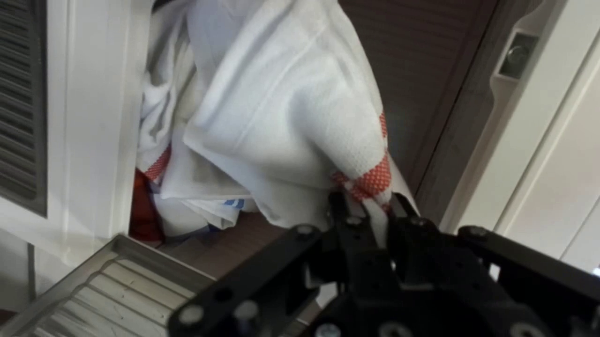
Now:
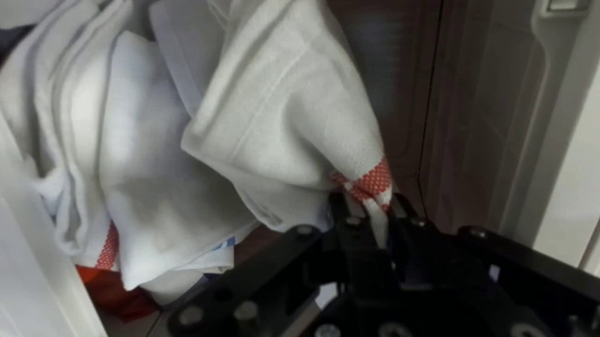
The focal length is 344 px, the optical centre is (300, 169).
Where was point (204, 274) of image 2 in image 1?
[208, 224]
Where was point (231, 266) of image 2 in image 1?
[233, 224]
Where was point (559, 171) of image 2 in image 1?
[490, 166]
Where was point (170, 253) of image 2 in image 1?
[200, 184]
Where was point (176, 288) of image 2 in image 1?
[184, 225]
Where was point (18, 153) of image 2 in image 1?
[143, 66]
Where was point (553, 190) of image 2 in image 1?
[484, 178]
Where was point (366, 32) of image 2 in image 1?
[396, 91]
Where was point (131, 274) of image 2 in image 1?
[167, 189]
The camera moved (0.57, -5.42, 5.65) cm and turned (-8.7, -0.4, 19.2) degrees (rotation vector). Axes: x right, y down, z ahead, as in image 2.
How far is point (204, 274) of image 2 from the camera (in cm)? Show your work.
In image 1: (208, 224)
Lens distortion: small
Without the rotation = (208, 224) rotated by (8.7, 0.4, -19.2) degrees = (226, 198)
Shift in y = 198 - 274 = -76 px
Pixels from centre = 198 - 169 = 29 px
Depth = (focal length * move down - pixels from centre * move ahead) / shift = (344 * (-5.42) - 29 * 5.65) / (-76) = (-1864.48 - 163.85) / (-76) = -2028.33 / (-76) = 26.7 cm
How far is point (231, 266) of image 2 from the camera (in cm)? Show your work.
In image 1: (233, 224)
Lens distortion: small
Without the rotation = (233, 224) rotated by (8.7, 0.4, -19.2) degrees = (249, 190)
Shift in y = 190 - 266 = -76 px
Pixels from centre = 190 - 169 = 21 px
Depth = (focal length * move down - pixels from centre * move ahead) / shift = (344 * (-5.42) - 21 * 5.65) / (-76) = (-1864.48 - 118.65) / (-76) = -1983.13 / (-76) = 26.1 cm
